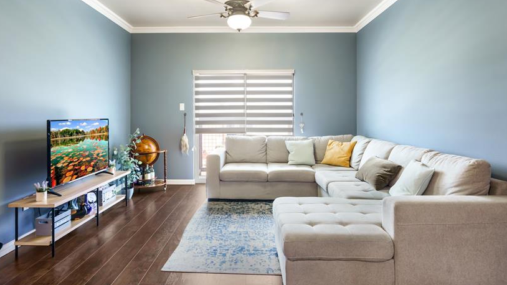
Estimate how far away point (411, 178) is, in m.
2.426
